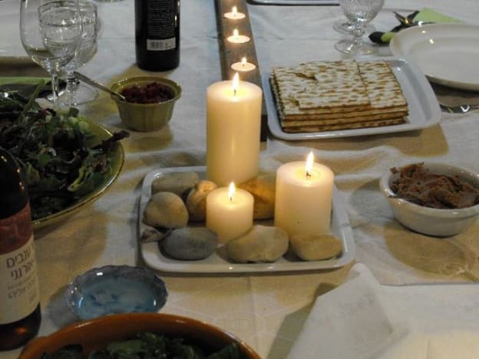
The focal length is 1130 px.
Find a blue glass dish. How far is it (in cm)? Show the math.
Position in the image: (115, 291)
Edges: (64, 295), (166, 288)
Apparent size = √((166 − 64)² + (295 − 288)²) = 102 px
True size ≈ 11.2 cm
Distance from the camera = focal length × true size ÷ apparent size = 1130 × 11.2 ÷ 102 = 124.1 cm
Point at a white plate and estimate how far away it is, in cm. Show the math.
Position in the image: (219, 255)
Edges: (138, 234), (353, 251)
Apparent size = √((353 − 138)² + (251 − 234)²) = 216 px
True size ≈ 25.1 cm
Distance from the camera = focal length × true size ÷ apparent size = 1130 × 25.1 ÷ 216 = 131.3 cm
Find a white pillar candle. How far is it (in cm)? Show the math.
Position in the image: (232, 131)
Edges: (226, 185), (236, 74)
Apparent size = √((236 − 226)² + (185 − 74)²) = 111 px
True size ≈ 14.0 cm
Distance from the camera = focal length × true size ÷ apparent size = 1130 × 14.0 ÷ 111 = 142.5 cm
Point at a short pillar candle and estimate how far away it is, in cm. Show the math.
Position in the image: (304, 197)
Edges: (302, 233), (310, 153)
Apparent size = √((310 − 302)² + (233 − 153)²) = 80 px
True size ≈ 9.5 cm
Distance from the camera = focal length × true size ÷ apparent size = 1130 × 9.5 ÷ 80 = 134.2 cm
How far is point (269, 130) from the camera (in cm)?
163.0
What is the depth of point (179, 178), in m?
1.44
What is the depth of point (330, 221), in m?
1.40
